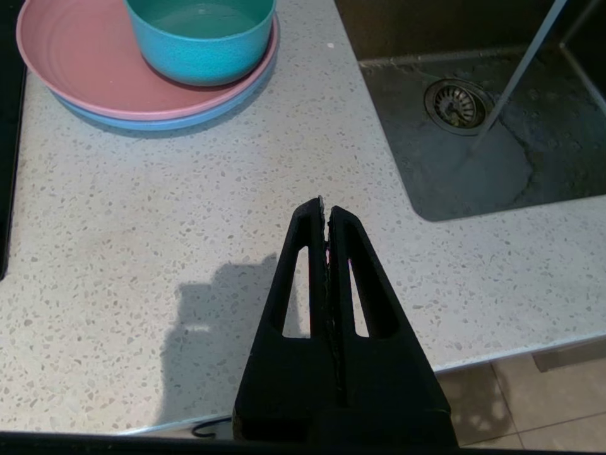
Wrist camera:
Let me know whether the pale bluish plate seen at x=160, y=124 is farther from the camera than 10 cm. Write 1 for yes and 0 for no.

1

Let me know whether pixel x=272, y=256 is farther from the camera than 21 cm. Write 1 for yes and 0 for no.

1

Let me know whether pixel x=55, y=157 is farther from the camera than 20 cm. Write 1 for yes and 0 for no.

1

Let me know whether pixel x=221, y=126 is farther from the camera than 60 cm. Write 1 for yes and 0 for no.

0

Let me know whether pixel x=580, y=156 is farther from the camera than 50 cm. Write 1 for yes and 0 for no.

1

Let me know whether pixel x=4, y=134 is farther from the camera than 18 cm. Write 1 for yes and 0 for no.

1

